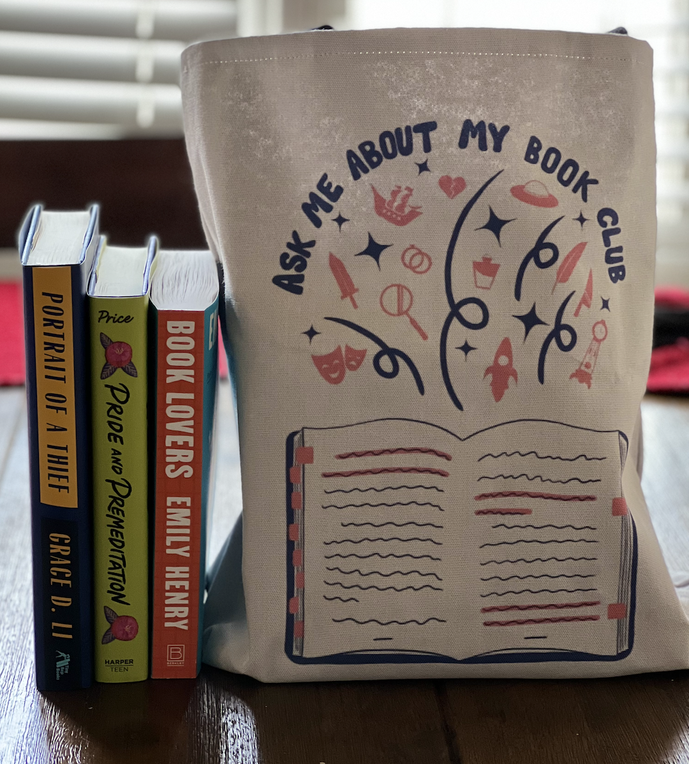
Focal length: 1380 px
Report the depth value at the orange book spine near [178, 494].
A. 0.388 m
B. 1.500 m
C. 0.763 m
D. 2.950 m
C
Report the depth value at the green book spine near [120, 488].
A. 0.512 m
B. 1.129 m
C. 0.760 m
C
Report the depth value at the navy blue book.
A. 0.163 m
B. 0.348 m
C. 0.076 m
D. 0.745 m
D
Report the depth value at pixel [53, 508].
A. 0.385 m
B. 1.480 m
C. 2.901 m
D. 0.755 m
D
